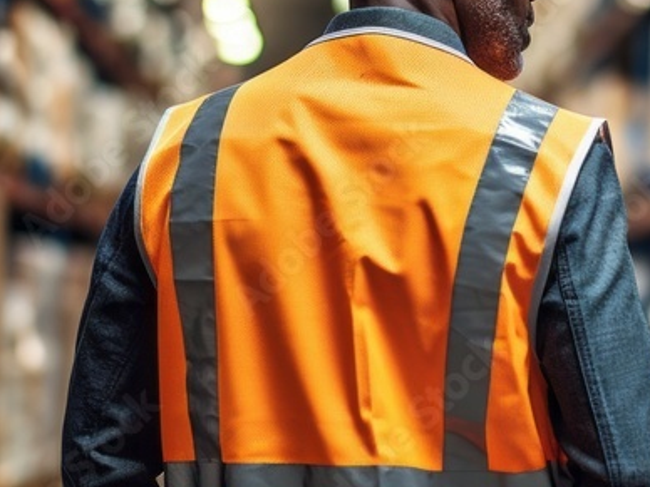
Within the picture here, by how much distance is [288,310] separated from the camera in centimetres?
159

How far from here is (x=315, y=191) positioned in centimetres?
160

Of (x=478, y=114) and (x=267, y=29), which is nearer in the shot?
(x=478, y=114)

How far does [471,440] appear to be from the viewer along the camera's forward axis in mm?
1556

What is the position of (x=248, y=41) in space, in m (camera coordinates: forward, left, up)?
(24.65, 1.24, 3.35)

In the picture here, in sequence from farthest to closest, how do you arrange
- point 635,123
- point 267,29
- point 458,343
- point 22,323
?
1. point 267,29
2. point 635,123
3. point 22,323
4. point 458,343

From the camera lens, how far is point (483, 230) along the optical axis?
1.53m

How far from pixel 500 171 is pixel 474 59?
0.30 m

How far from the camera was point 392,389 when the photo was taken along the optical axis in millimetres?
1565

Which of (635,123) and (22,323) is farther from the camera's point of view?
(635,123)

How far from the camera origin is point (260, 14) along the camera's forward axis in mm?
24460

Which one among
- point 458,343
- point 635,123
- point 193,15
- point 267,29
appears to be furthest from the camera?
point 267,29

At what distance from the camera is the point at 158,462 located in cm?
184

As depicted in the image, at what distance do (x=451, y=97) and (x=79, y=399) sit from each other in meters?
0.57

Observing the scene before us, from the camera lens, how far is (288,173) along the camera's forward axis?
1.62m

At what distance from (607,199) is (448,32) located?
287mm

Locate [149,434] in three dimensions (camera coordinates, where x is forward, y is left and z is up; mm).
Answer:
(1818, 208, -230)

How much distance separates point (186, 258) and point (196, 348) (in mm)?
100

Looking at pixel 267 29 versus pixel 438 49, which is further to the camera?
pixel 267 29

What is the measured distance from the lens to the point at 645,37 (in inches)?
445

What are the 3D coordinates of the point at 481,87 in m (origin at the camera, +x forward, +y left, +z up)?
(1.63, -0.17, 0.17)

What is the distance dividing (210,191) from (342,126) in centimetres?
17

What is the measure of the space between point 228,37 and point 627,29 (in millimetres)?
12886
